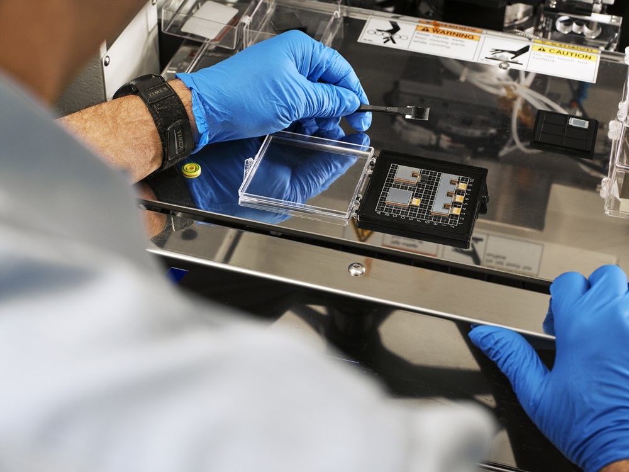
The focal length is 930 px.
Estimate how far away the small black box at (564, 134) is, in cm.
74.4
